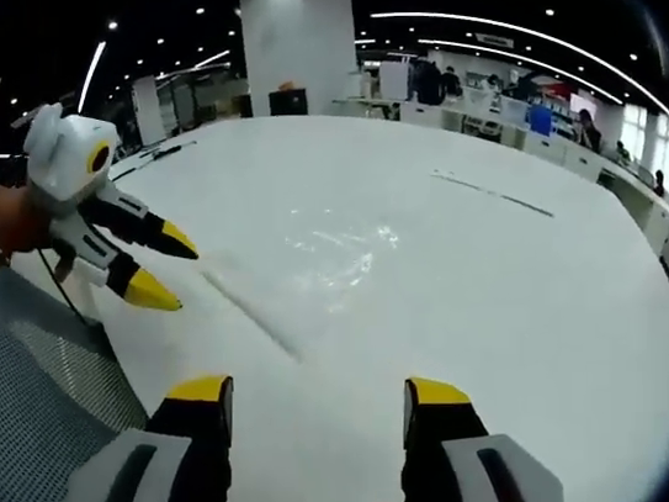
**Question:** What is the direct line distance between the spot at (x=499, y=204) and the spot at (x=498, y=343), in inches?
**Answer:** Just about 12.4 inches.

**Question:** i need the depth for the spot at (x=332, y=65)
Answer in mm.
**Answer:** About 2273 millimetres.

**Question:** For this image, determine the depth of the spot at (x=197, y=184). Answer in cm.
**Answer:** About 52.2 centimetres.

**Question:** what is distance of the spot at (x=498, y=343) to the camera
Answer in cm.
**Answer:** Approximately 19.0 centimetres.

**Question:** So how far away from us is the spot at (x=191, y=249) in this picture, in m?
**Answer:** Looks like 0.221 metres.

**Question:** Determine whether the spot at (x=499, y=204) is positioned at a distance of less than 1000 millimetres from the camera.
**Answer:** yep

